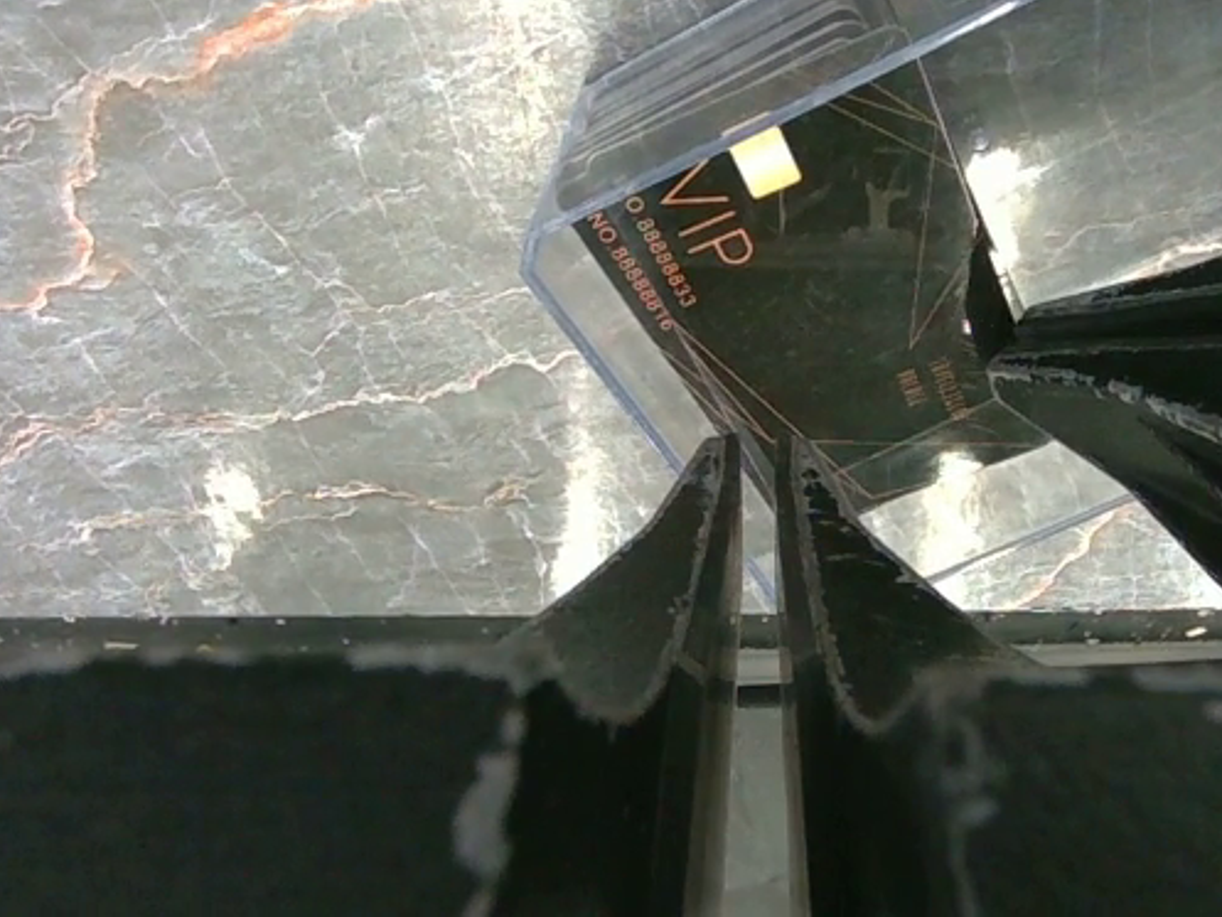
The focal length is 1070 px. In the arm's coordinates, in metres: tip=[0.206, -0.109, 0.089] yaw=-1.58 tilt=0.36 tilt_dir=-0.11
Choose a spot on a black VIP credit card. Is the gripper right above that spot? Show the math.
Black VIP credit card: pixel (788, 259)
Going straight down, the gripper lands at: (749, 324)
Gap right in the image ≈ 0.007 m
Gap up in the image ≈ 0.012 m
Image right, in the arm's axes = (cos(yaw), sin(yaw)) = (cos(-1.58), sin(-1.58)) = (-0.009, -1.000)
Image up, in the arm's axes = (-sin(yaw), cos(yaw)) = (1.000, -0.009)
Move = gap right * image right + gap up * image up = 0.007 * (-0.009, -1.000) + 0.012 * (1.000, -0.009) = (0.012, -0.007) m
Goal = tip + move = (0.206, -0.109) + (0.012, -0.007) = (0.218, -0.116) m
Length of the move = sqrt(0.012^2 + (-0.007)^2) = 0.014 m
Lined up (within 0.02 m)? 0.014 < 0.02, so yes
